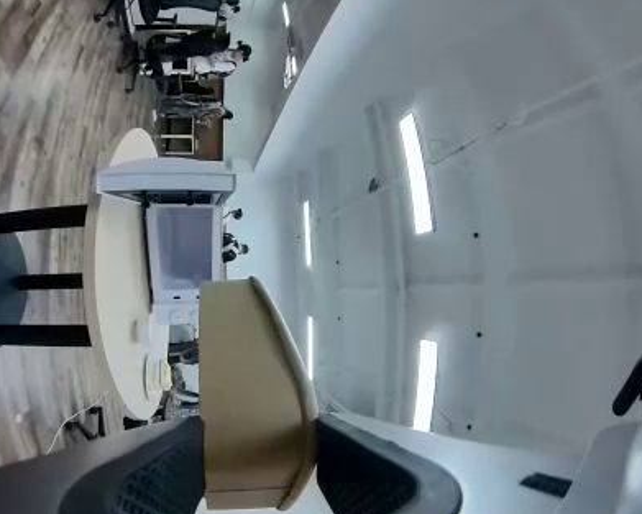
The camera is separated from the spot at [268, 271] by 5.4 m.
The estimated depth of the spot at [219, 357] from the camera is 0.1 m.
The spot at [48, 421] appears at a camera distance of 0.6 m.
The spot at [437, 212] lies at roughly 3.1 m from the camera.
The spot at [100, 135] sits 1.5 m from the camera.
The camera sees the spot at [388, 150] at a depth of 3.5 m.
